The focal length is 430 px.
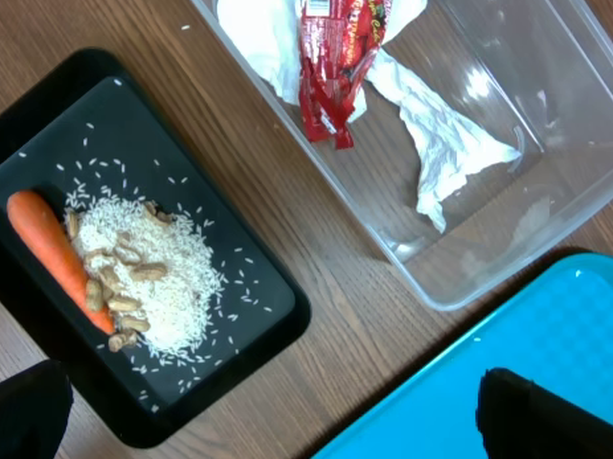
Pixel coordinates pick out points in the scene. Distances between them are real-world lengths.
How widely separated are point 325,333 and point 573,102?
10.06 inches

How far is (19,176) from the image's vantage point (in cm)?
33.7

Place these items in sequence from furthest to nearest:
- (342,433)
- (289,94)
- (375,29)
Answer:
(342,433), (289,94), (375,29)

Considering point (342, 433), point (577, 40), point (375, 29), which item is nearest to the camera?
point (577, 40)

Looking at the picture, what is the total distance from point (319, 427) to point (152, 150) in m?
0.28

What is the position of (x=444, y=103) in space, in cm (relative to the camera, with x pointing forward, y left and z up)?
(34.3, -10.6, 9.8)

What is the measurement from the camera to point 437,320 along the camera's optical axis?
1.244 feet

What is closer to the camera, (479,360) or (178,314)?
(178,314)

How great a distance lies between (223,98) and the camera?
0.35 m

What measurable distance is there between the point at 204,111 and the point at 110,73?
0.08m

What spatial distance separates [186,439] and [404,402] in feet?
0.64

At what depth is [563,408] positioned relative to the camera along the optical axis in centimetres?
7.5

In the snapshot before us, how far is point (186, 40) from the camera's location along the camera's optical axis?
1.123ft

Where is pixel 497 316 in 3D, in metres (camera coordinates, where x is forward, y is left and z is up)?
(0.374, -0.160, -0.074)

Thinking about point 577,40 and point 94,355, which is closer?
point 577,40

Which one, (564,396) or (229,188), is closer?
(229,188)

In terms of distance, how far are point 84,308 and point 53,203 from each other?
91 mm

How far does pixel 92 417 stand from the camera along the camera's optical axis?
1.176 feet

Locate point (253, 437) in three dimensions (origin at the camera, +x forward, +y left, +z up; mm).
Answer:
(374, 47, -183)

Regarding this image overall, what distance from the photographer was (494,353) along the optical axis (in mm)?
383

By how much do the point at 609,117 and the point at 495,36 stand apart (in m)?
0.11

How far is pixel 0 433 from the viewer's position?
68mm

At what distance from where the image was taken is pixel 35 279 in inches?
13.60
